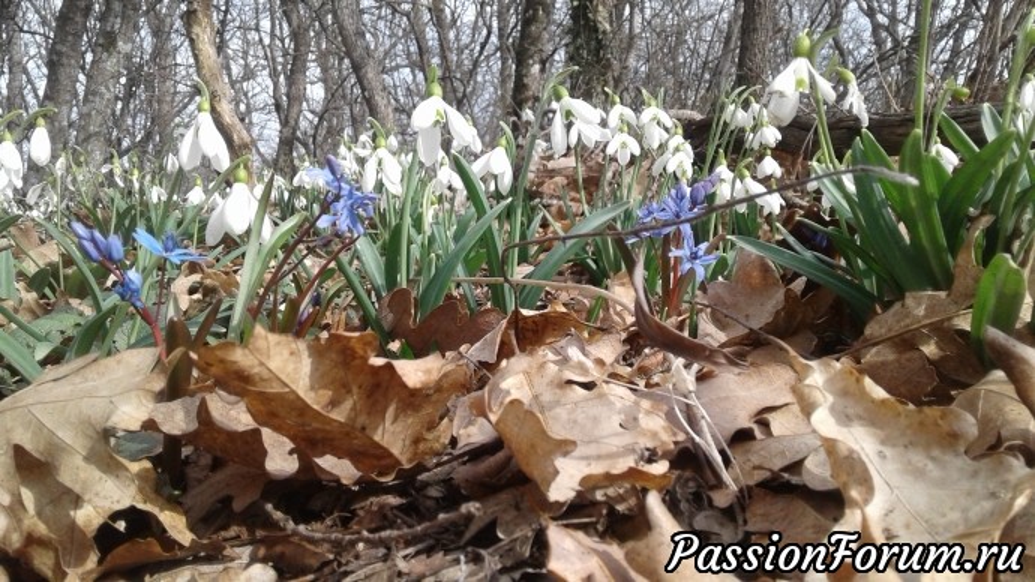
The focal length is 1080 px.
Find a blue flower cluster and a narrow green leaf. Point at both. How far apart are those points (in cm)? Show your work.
Blue flower cluster: pixel (683, 212), depth ~ 50.1 cm
Narrow green leaf: pixel (816, 275), depth ~ 49.5 cm
Gap in the image plane ~ 6.7 cm
Depth gap = 50.1 - 49.5 = 0.6 cm
Distance = sqrt(gap in the image plane**2 + depth gap**2) = sqrt(6.7**2 + 0.6**2) = 6.7 cm
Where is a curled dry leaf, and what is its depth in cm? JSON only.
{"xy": [342, 398], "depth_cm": 35.8}
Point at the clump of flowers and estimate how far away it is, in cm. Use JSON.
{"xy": [122, 275], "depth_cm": 39.6}
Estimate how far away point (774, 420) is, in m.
0.375
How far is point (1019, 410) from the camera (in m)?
0.355
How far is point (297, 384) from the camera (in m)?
0.349
